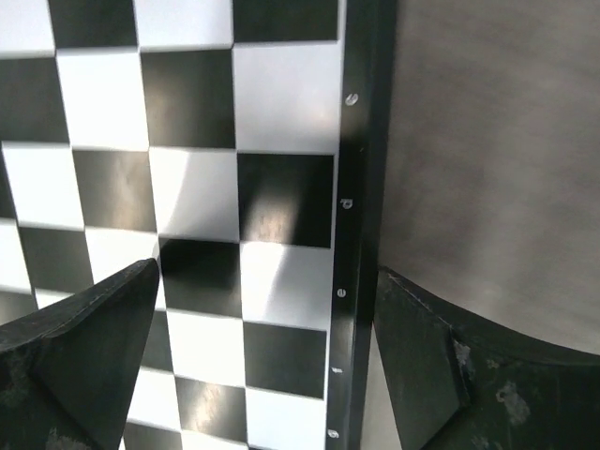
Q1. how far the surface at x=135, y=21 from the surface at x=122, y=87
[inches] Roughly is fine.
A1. 1 inch

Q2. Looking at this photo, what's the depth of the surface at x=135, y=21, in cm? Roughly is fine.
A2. 13 centimetres

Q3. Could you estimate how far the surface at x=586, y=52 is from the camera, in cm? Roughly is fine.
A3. 12 centimetres

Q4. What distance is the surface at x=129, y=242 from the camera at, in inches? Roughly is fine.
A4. 6 inches

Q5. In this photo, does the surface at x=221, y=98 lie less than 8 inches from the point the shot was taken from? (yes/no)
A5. yes

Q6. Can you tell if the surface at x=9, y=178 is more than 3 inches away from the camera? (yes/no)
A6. yes

